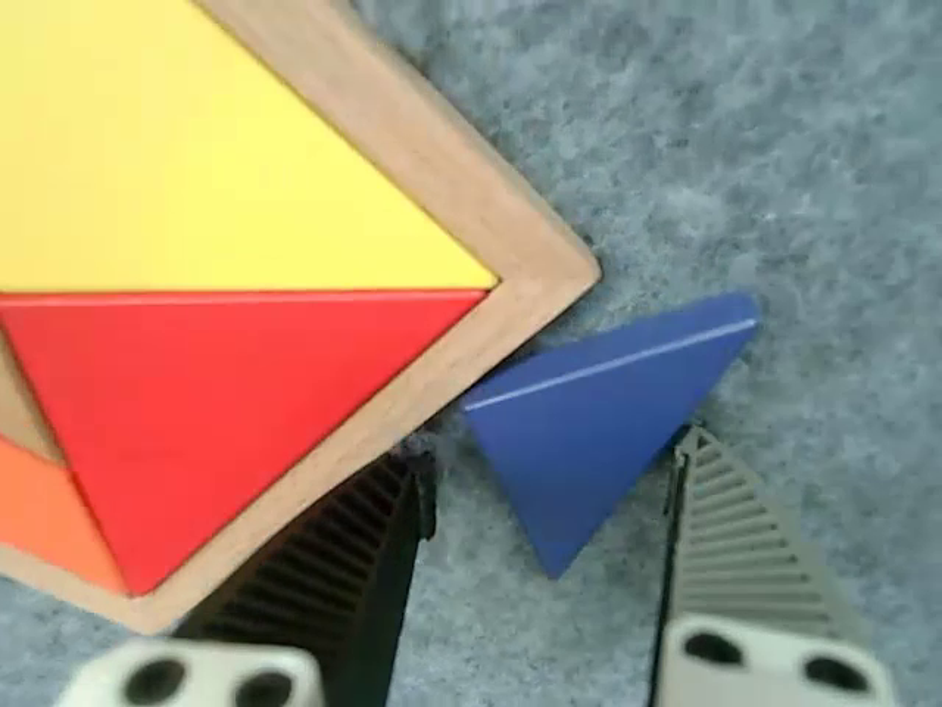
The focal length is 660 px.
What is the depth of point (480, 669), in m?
0.163
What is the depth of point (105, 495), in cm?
11.3
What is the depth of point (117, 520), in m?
0.117
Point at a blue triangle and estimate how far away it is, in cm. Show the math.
Position in the image: (570, 423)
Edge pixels: (504, 486), (723, 373)
Size in the image = sqrt((723 - 504)^2 + (486 - 373)^2) = 246 px
Actual size: about 4.0 cm
Depth = focal length * actual size / size in the image = 660 * 4.0 / 246 = 10.7 cm
